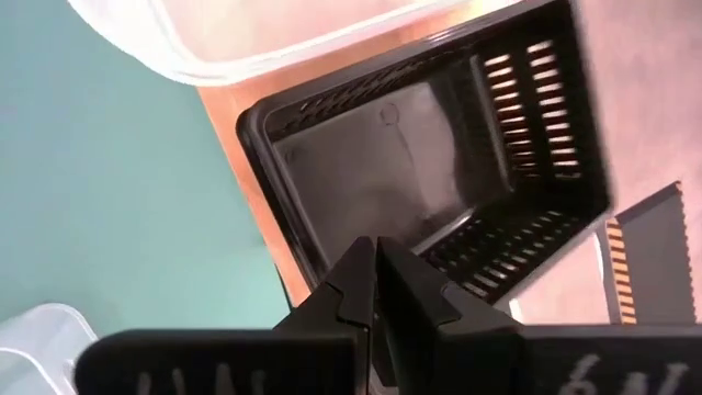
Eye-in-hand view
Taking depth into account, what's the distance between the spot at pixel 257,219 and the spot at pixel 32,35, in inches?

approx 9.4 in

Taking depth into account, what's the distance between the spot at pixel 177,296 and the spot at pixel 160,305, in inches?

approx 0.6 in

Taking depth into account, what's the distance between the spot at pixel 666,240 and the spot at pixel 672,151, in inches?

approx 17.7 in

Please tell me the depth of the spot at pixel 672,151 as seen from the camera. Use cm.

Depth: 172.5 cm.

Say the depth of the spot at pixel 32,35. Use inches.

It's roughly 10.5 in from the lens.

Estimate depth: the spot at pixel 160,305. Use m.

Roughly 0.322 m from the viewpoint.

